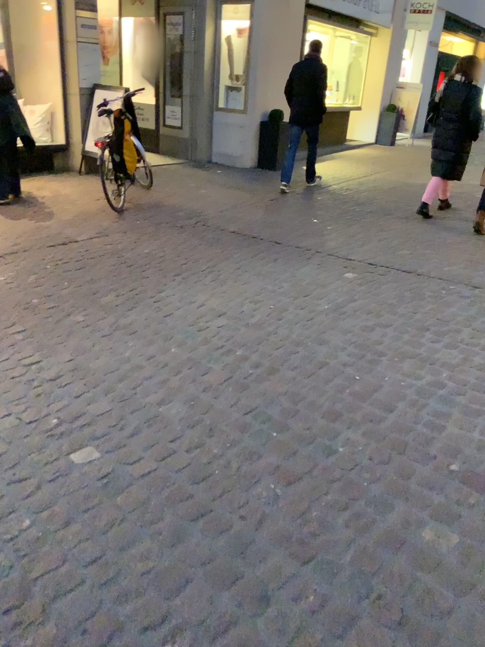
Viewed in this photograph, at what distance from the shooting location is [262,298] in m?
3.48

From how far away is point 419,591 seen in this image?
1439 mm

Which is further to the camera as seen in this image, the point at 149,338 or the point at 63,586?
the point at 149,338

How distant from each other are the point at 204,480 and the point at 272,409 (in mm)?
527

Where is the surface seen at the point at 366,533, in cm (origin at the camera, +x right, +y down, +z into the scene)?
(38, 66, 163)

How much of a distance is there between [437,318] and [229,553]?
2.13 m

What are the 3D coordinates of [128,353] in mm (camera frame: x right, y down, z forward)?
(-580, 193, 2750)

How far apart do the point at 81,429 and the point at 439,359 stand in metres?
1.75

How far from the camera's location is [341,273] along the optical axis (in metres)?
3.97

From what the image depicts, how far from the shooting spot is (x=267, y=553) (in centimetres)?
155

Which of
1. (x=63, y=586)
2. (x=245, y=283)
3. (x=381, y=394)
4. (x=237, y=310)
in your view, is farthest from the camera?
(x=245, y=283)

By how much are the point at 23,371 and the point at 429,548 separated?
6.31ft

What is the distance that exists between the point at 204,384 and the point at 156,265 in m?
1.84

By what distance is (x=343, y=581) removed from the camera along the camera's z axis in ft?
4.81

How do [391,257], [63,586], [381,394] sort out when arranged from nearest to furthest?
[63,586]
[381,394]
[391,257]

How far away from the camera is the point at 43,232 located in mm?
4945

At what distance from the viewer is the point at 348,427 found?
2154 millimetres

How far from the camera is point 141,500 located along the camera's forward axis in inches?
68.9

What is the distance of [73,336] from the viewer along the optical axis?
116 inches

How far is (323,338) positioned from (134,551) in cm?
167

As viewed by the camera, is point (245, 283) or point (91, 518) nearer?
point (91, 518)

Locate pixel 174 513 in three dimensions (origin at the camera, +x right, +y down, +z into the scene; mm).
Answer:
(-214, 625, 1699)
